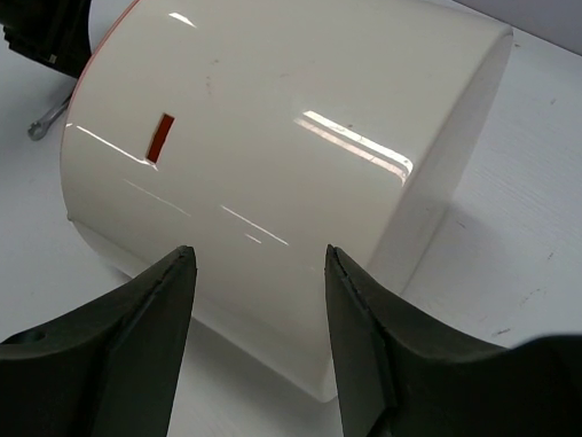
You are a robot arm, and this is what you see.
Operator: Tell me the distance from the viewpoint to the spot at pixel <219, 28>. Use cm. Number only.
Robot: 20.5
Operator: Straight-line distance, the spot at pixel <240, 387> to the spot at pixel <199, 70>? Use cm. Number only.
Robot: 27.4
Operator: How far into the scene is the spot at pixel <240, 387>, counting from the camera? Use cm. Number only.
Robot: 37.8
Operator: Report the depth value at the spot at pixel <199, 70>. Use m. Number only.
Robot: 0.199
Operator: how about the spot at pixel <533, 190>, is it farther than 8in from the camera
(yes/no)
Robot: yes
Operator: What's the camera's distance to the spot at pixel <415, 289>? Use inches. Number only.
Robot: 15.3
